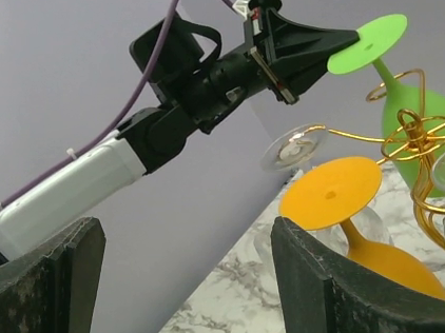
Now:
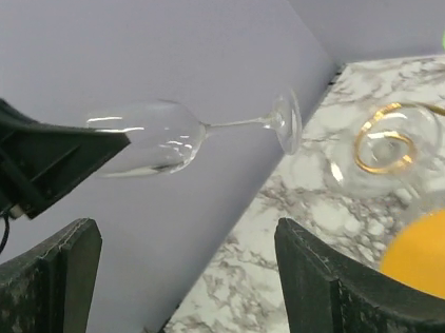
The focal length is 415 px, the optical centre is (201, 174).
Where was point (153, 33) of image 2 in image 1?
hidden
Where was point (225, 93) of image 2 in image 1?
[194, 175]
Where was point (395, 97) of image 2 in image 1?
hidden
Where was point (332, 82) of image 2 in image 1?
[287, 182]
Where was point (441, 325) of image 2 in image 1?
on the gripper
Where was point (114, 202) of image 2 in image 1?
hidden
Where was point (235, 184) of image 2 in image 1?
[194, 258]
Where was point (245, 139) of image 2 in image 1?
[207, 218]
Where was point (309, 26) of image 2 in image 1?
[270, 134]
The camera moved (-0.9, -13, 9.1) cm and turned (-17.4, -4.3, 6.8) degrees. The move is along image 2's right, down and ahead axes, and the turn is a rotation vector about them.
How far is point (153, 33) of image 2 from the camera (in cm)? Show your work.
In image 1: hidden, so can't triangulate
Depth: about 75.9 cm
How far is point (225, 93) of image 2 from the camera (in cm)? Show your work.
In image 1: (194, 175)
Lens distortion: small
Corrected for the turn = (194, 175) rotated by (17.4, 4.3, -6.8) degrees = (218, 44)
Disparity in y = 44 - 93 = -49 px
Pixels from centre = 44 - 174 = -130 px
Depth = (focal length * move down - pixels from centre * move ahead) / disparity = (415 * (-13) - (-130) * 9.1) / (-49) = (-5395 - (-1183)) / (-49) = -4212 / (-49) = 86.0 cm
